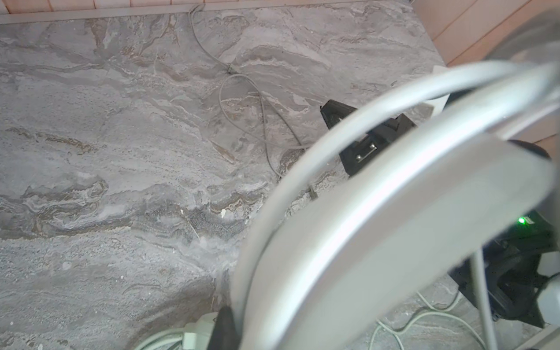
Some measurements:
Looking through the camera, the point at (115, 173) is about 410 millimeters away.
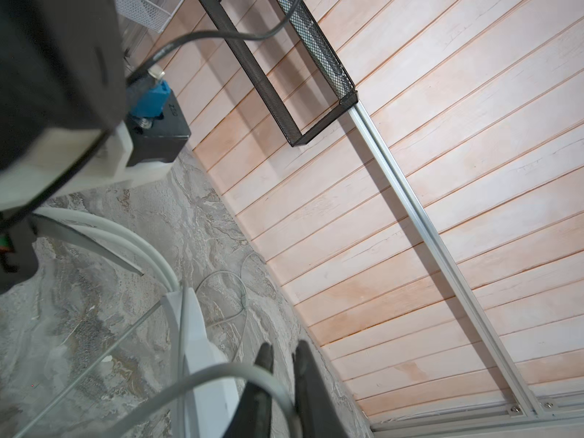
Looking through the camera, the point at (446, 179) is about 517 millimeters away.
